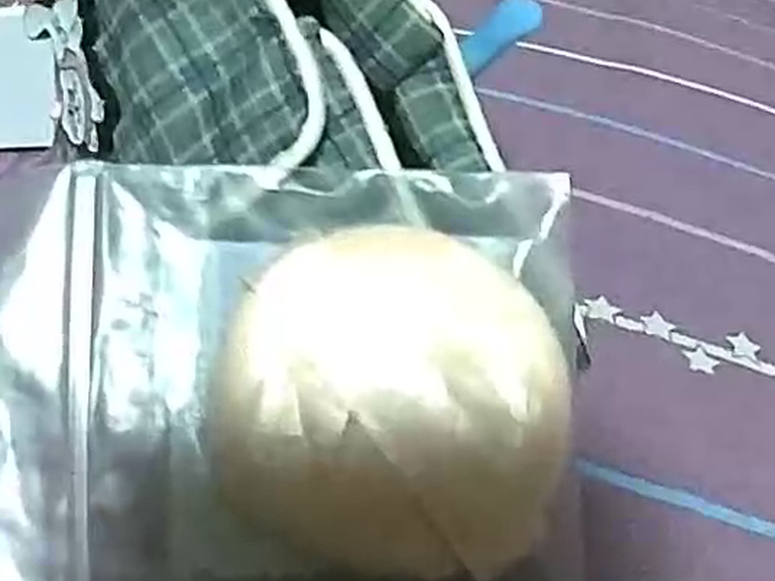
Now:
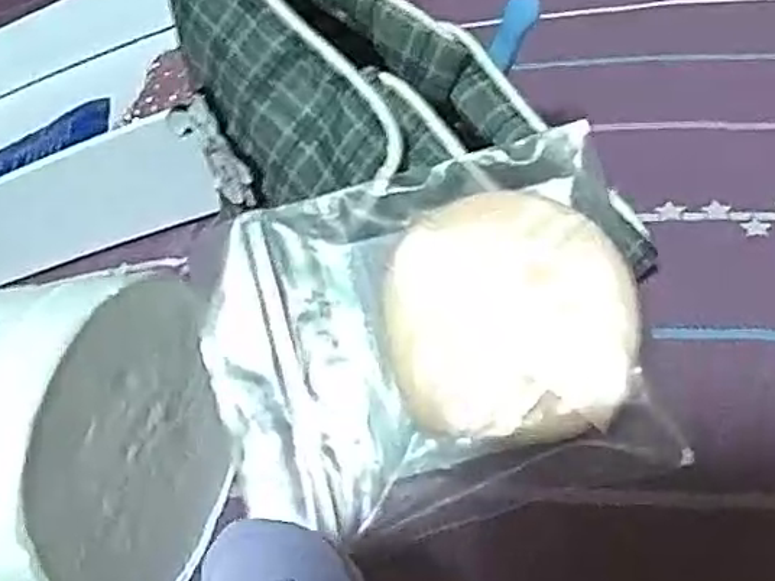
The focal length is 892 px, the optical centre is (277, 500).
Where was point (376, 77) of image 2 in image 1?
[315, 32]
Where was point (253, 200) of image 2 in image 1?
[96, 145]
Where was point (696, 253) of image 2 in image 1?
[627, 373]
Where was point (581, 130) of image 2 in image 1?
[562, 186]
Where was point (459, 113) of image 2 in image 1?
[400, 113]
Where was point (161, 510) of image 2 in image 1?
out of view
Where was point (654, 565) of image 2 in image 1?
out of view
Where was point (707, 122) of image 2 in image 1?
[661, 216]
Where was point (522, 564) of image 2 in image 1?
out of view
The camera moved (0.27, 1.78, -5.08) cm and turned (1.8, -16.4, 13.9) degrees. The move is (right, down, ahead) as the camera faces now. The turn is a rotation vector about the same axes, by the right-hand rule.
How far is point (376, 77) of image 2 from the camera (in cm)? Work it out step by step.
In image 1: (315, 32)
Lens distortion: too large to triangulate
Depth ≈ 17.2 cm
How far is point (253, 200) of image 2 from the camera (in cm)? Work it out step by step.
In image 1: (96, 145)
Lens distortion: too large to triangulate
Depth ≈ 20.5 cm
